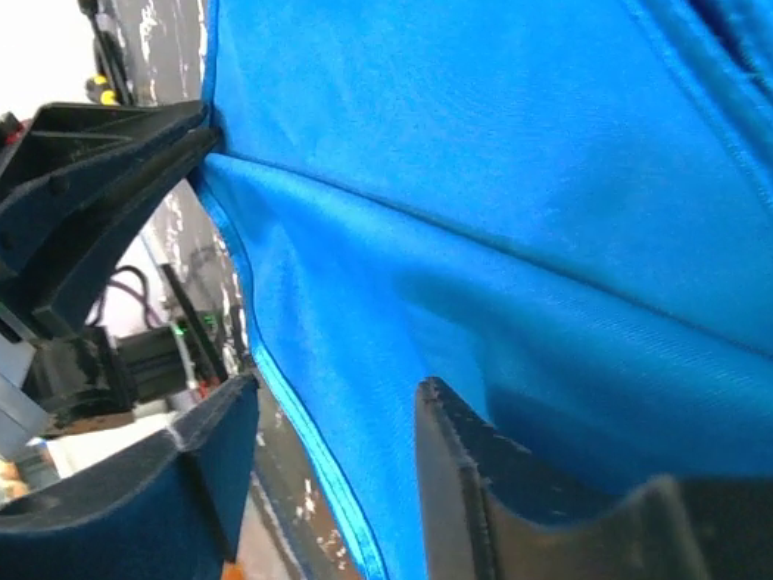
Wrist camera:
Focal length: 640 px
**Q: how far are the fingertips from the cloth at 591,184, in mm? No need to be exact.**
72 millimetres

